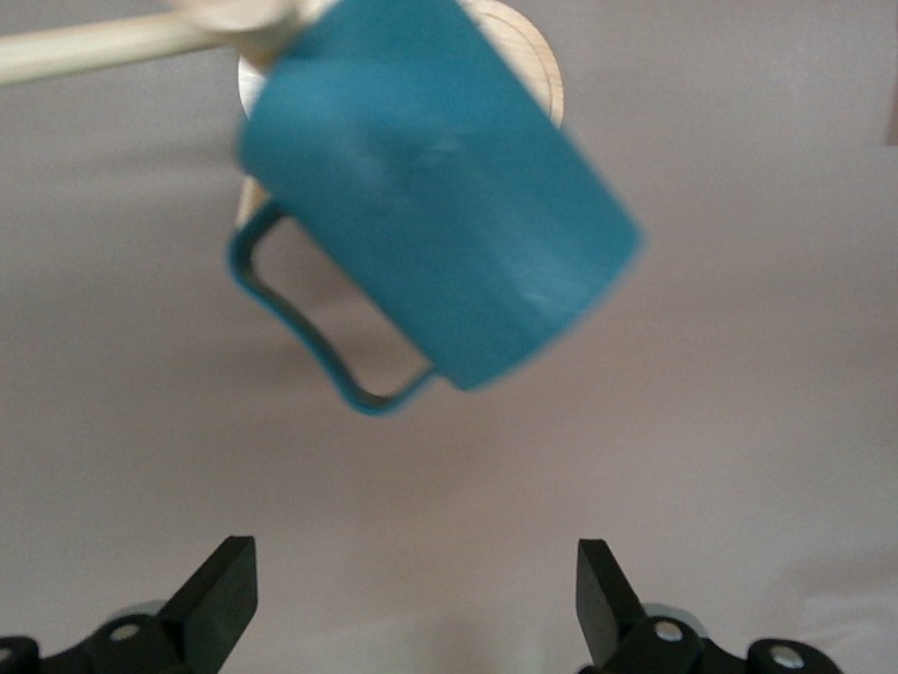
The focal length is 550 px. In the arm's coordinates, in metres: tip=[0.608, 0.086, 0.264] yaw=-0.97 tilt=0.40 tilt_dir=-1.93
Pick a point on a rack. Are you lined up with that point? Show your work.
Rack: at (84, 49)
Where the gripper would land: (353, 291)
Gap right in the image: about -0.064 m
Gap up in the image: about 0.136 m
Image right, in the arm's axes = (cos(yaw), sin(yaw)) = (cos(-0.97), sin(-0.97)) = (0.565, -0.825)
Image up, in the arm's axes = (-sin(yaw), cos(yaw)) = (0.825, 0.565)
Move = gap right * image right + gap up * image up = -0.064 * (0.565, -0.825) + 0.136 * (0.825, 0.565) = (0.076, 0.130) m
New position = tip + move = (0.608, 0.086) + (0.076, 0.130) = (0.684, 0.216) m
Length of the move = sqrt(0.076^2 + 0.130^2) = 0.151 m
Lined up (within 0.02 m)? 0.151 >= 0.02, so no
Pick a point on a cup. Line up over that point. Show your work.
Cup: at (434, 195)
Where the gripper would land: (353, 291)
Gap right in the image: about 0.010 m
Gap up in the image: about 0.103 m
Image right, in the arm's axes = (cos(yaw), sin(yaw)) = (cos(-0.97), sin(-0.97)) = (0.565, -0.825)
Image up, in the arm's axes = (-sin(yaw), cos(yaw)) = (0.825, 0.565)
Move = gap right * image right + gap up * image up = 0.010 * (0.565, -0.825) + 0.103 * (0.825, 0.565) = (0.091, 0.050) m
New position = tip + move = (0.608, 0.086) + (0.091, 0.050) = (0.699, 0.136) m
Length of the move = sqrt(0.091^2 + 0.050^2) = 0.104 m
Lined up before moving (within 0.02 m)? 0.104 >= 0.02, so no
